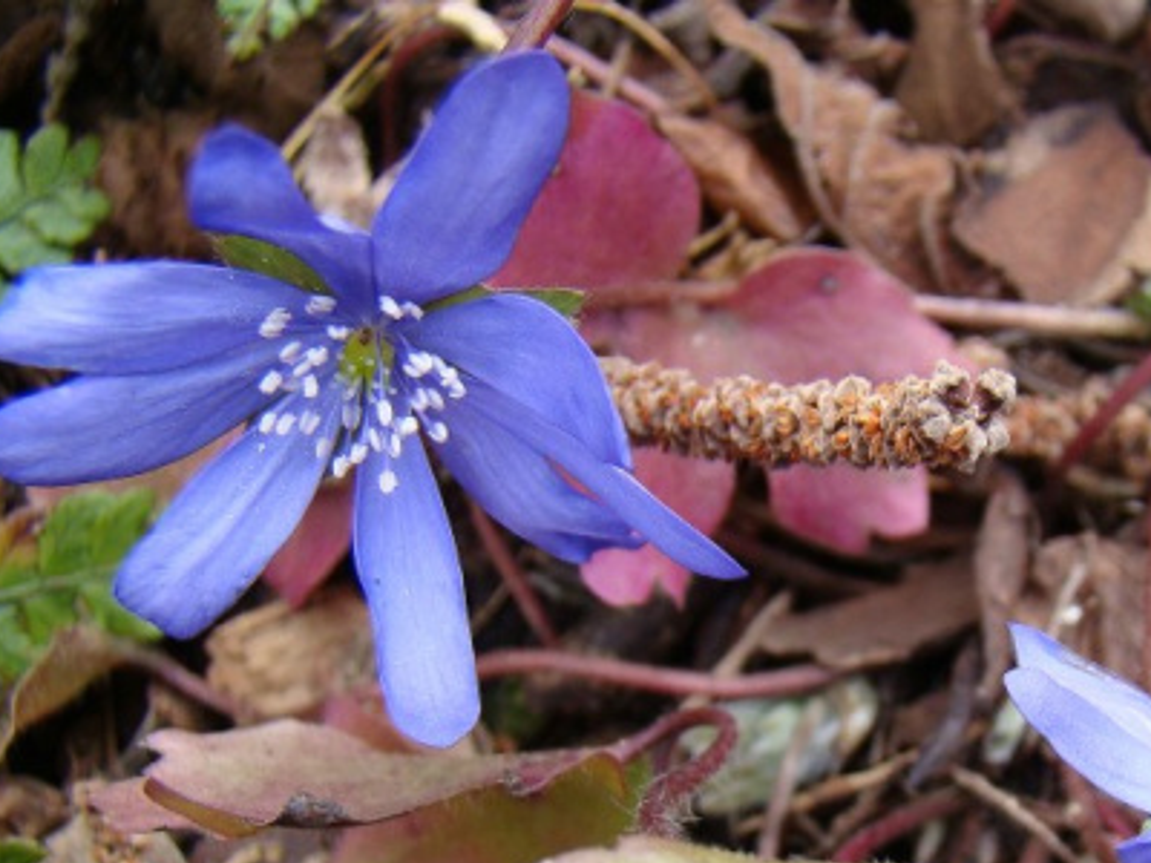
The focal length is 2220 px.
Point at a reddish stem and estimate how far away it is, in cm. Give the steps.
Location: (654, 674)
Edges: (479, 663), (835, 680)
Span in the image = √((835 - 479)² + (680 - 663)²) = 356 px
Real span ≈ 2.1 cm
Depth = focal length × real span / span in the image = 2220 × 2.1 / 356 = 13.1 cm
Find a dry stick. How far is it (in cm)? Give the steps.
Location: (818, 418)
Edges: (620, 409), (1008, 430)
Span in the image = √((1008 - 620)² + (430 - 409)²) = 389 px
Real span ≈ 1.9 cm
Depth = focal length × real span / span in the image = 2220 × 1.9 / 389 = 10.8 cm
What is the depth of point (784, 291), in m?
0.132
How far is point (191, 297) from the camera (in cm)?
10.6
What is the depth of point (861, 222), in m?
0.141
